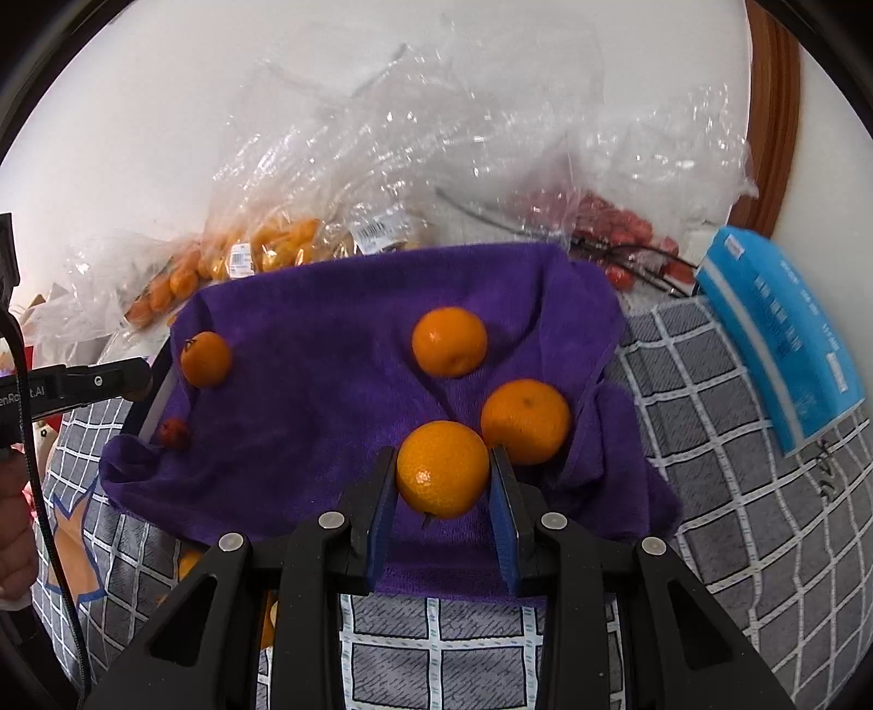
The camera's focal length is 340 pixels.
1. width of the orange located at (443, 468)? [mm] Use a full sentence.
Edge to edge, the orange located at (443, 468) spans 30 mm.
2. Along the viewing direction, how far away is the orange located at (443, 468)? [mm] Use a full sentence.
From where the picture was taken, the orange located at (443, 468) is about 98 mm away.
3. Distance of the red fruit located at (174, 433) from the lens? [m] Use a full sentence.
The red fruit located at (174, 433) appears at a camera distance of 0.176 m.
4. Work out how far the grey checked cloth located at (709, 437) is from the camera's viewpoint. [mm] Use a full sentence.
The camera is separated from the grey checked cloth located at (709, 437) by 144 mm.
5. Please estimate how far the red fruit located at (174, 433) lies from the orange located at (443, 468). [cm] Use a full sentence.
As the crow flies, the red fruit located at (174, 433) to the orange located at (443, 468) is 20.2 cm.
